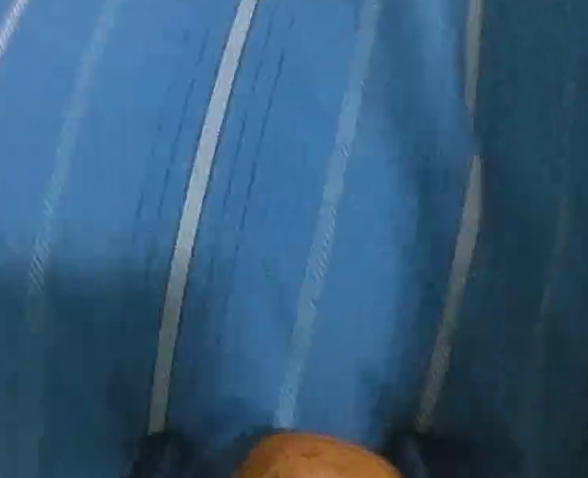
Point to a blue striped cloth, then give the depth in inches.
Answer:
(x=127, y=132), 5 in
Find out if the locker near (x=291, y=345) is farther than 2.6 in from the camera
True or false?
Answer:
not in frame
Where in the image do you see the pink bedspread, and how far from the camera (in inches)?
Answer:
not in this picture
